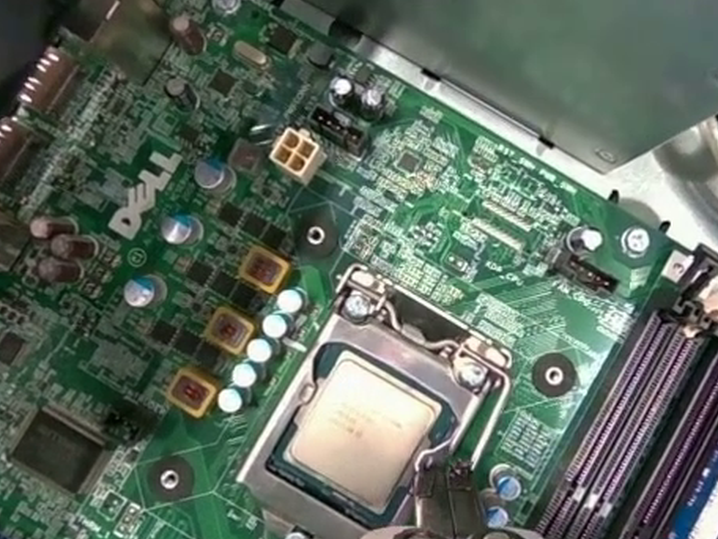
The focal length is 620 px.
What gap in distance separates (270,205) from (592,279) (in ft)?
0.29

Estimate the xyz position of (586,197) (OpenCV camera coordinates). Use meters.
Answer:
(0.064, -0.020, 0.169)

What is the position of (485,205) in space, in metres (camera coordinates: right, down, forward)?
(0.035, -0.018, 0.171)

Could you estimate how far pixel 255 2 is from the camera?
177 mm

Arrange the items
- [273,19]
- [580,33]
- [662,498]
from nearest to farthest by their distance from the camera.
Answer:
[580,33] → [662,498] → [273,19]

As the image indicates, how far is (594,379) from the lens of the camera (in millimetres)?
167

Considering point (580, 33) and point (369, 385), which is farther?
point (369, 385)

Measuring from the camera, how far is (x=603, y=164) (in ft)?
0.56

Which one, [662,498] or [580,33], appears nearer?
[580,33]

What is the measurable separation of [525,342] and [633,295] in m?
0.03

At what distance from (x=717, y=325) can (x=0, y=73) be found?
0.17 metres

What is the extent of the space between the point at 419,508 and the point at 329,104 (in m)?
0.11

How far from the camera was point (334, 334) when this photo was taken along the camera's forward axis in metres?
0.17

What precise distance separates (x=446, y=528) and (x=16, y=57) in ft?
0.40

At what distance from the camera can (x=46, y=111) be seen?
17.4 centimetres

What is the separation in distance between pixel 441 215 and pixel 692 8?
0.289 feet

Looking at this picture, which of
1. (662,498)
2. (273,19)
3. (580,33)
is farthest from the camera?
(273,19)

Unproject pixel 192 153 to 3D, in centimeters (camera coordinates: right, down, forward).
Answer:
(-4.6, -3.2, 17.6)

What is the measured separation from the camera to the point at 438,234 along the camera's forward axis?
171 millimetres

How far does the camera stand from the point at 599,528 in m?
0.16

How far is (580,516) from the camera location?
15.9cm

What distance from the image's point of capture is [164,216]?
17.4cm
